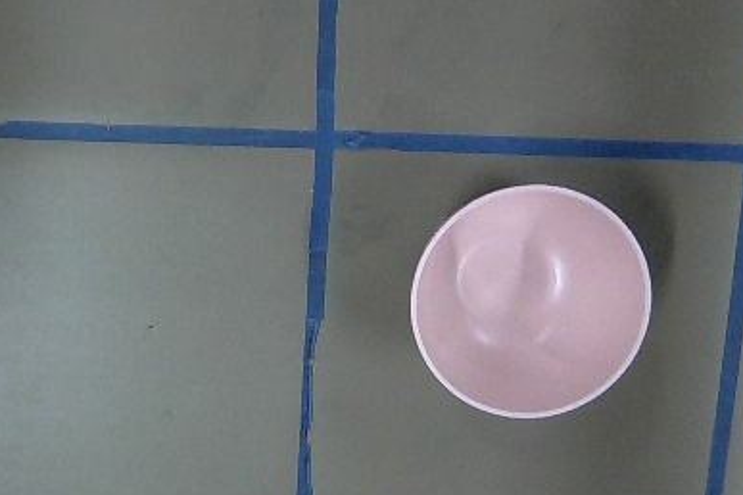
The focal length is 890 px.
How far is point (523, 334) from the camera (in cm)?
50.0
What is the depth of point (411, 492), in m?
0.513
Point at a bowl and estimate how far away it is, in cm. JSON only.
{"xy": [530, 298], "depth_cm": 49.6}
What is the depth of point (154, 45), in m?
0.474
